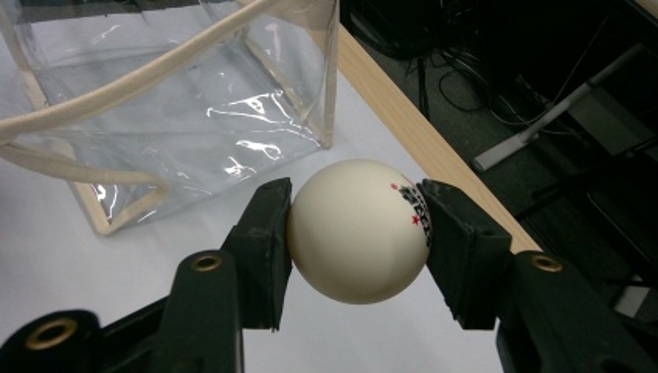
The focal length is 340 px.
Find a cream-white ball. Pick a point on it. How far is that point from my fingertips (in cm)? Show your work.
Where the fingertips would meet: pixel (355, 205), depth ≈ 11.2 cm
Cream-white ball: pixel (357, 232), depth ≈ 7.7 cm
Forward = object depth - fingertip depth = 7.7 - 11.2 = -3.5 cm
Right of the fingertips ≈ -0.2 cm
Down from the fingertips ≈ 0.4 cm
Straight-line distance = √(forward² + right² + down²) = √((-3.5)² + (-0.2)² + 0.4²) = 3.5 cm
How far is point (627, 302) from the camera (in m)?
1.288
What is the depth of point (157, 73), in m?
0.163
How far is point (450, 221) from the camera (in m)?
0.078
